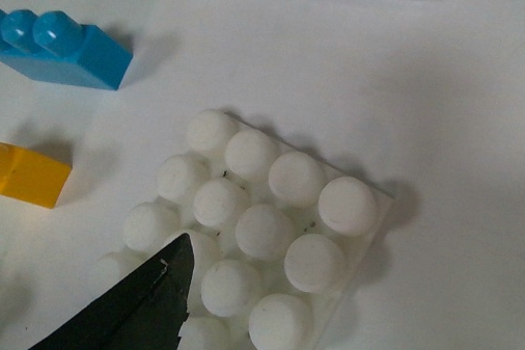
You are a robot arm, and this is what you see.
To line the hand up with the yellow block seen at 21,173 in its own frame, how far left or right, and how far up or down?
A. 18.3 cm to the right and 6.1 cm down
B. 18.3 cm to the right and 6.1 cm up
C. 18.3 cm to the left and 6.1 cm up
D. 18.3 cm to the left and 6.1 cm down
D. 18.3 cm to the left and 6.1 cm down

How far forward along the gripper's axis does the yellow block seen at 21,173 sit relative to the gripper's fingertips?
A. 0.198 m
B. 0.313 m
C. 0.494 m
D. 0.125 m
D. 0.125 m

